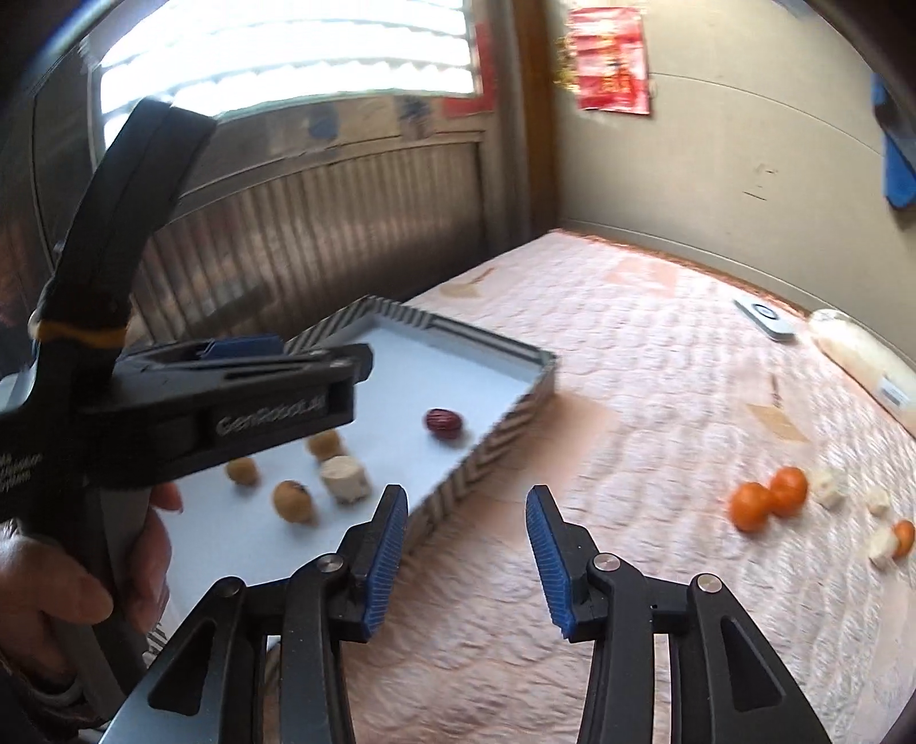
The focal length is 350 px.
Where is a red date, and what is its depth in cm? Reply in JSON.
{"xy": [443, 422], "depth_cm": 23.6}
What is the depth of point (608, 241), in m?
0.558
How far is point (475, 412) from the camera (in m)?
0.264
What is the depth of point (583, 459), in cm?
22.2
